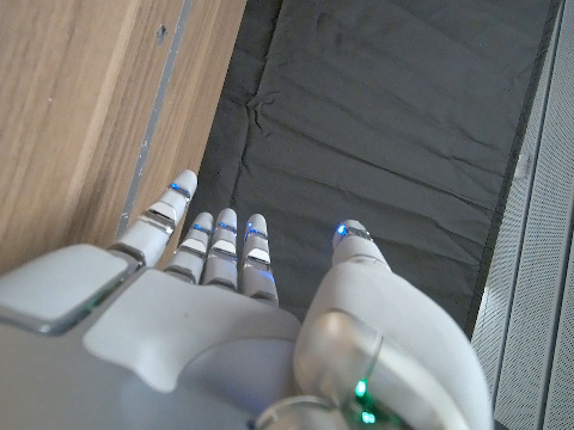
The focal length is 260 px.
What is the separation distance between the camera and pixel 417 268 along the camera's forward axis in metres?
0.77

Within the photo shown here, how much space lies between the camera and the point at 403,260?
75.4cm

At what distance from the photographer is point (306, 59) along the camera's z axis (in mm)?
679

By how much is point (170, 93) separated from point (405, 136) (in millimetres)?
668

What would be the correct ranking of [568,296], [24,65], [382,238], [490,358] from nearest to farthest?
1. [24,65]
2. [382,238]
3. [568,296]
4. [490,358]

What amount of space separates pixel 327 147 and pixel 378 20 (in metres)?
0.35

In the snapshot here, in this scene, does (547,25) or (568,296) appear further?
(568,296)

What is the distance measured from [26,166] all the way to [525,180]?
80.71 inches

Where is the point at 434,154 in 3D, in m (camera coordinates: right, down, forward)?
(0.415, -0.157, 0.782)

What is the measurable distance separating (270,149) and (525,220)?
1584 millimetres

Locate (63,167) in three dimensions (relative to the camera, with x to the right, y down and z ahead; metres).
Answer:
(-0.128, -0.025, 0.145)

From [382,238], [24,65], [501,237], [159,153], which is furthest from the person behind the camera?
[501,237]

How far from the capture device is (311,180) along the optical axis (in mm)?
674

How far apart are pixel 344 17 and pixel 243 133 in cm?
40.0

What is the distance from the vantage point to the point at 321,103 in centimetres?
68.9

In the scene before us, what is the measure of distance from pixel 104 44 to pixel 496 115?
3.283 ft

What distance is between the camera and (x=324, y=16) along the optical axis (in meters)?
0.69

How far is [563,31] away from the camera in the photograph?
1.59 m

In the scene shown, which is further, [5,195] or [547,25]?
[547,25]

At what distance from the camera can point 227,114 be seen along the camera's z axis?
0.60 meters

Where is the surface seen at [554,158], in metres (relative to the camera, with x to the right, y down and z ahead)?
(1.359, -0.266, 1.449)

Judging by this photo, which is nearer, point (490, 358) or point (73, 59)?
point (73, 59)

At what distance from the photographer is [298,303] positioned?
2.186 feet
